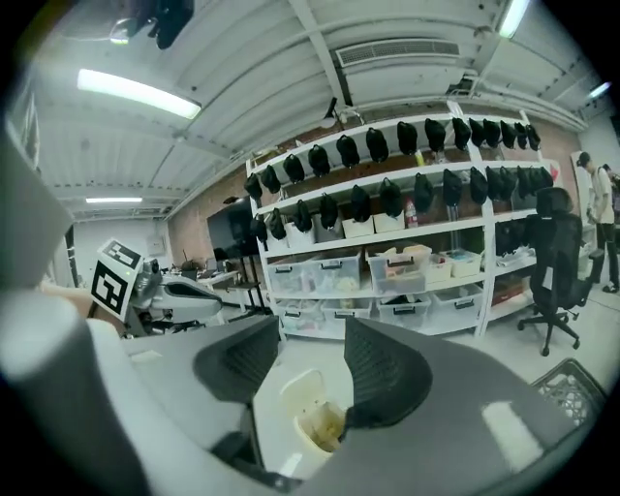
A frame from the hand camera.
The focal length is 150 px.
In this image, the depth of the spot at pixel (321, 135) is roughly one hundred sixty-three centimetres.
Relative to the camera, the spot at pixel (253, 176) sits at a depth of one hundred twenty-seven centimetres.
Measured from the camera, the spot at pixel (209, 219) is two hundred two centimetres away.
